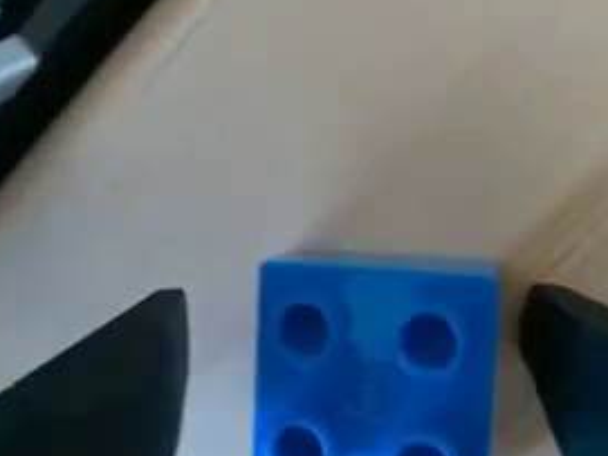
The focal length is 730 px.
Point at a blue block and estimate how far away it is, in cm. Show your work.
Pixel: (375, 324)
Endpoints: (257, 378), (493, 390)
Span in pixels = √((493 - 257)² + (390 - 378)²) = 236 px
Physical span ≈ 3.2 cm
Distance = focal length · physical span / span in pixels = 730 · 3.2 / 236 = 9.9 cm
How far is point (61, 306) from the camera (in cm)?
13.9
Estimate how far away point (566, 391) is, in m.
0.097
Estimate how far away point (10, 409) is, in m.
0.068
